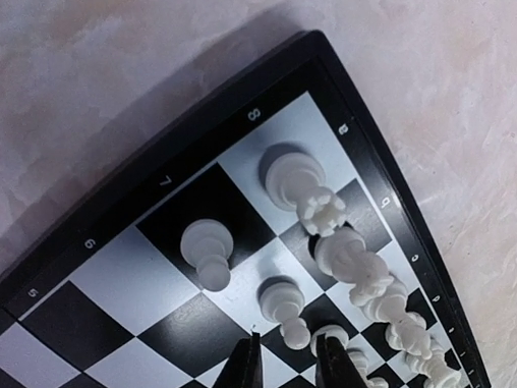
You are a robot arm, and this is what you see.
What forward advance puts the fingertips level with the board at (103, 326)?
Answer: 11 millimeters.
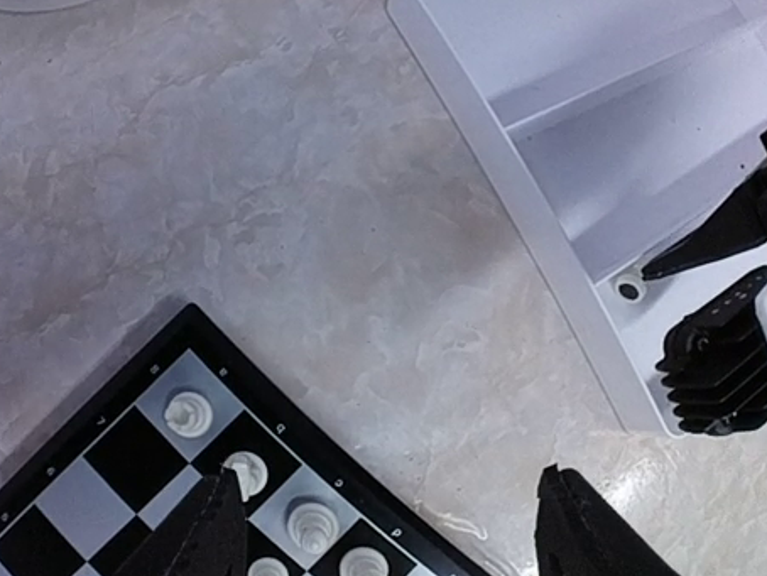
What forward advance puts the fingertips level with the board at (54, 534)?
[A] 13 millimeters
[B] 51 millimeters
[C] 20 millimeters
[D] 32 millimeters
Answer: [B]
